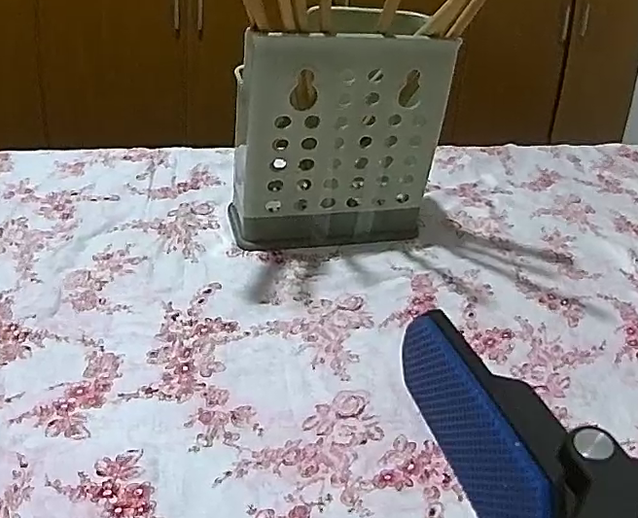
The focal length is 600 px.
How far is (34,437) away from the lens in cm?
24.1

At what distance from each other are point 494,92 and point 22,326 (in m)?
1.697

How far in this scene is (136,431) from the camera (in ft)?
0.844

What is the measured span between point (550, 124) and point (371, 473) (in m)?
1.852

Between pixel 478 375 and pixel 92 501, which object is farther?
pixel 92 501

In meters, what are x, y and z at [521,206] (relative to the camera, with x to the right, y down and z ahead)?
(0.173, -0.037, 0.488)

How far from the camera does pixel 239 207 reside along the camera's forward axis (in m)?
0.388

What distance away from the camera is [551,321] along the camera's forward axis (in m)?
0.362

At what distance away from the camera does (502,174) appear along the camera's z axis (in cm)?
53.6

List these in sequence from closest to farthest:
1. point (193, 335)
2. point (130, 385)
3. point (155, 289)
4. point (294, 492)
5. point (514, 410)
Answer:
point (514, 410) < point (294, 492) < point (130, 385) < point (193, 335) < point (155, 289)

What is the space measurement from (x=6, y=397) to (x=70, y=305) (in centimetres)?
7.6

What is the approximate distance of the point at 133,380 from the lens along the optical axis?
0.929ft

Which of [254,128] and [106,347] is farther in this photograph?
[254,128]

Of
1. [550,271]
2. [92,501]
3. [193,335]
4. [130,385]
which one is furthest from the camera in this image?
[550,271]

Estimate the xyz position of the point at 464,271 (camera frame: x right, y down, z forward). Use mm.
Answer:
(99, 11, 399)

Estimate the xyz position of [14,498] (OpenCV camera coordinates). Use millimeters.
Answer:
(-117, 105, 213)

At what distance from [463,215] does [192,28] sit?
1.169 m

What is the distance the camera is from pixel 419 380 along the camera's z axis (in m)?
0.120

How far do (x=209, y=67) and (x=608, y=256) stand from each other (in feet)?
4.148

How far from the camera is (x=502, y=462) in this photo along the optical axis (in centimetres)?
8.7

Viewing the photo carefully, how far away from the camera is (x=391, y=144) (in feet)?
1.243

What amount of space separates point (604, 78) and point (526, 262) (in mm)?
1741

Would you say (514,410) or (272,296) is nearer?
(514,410)
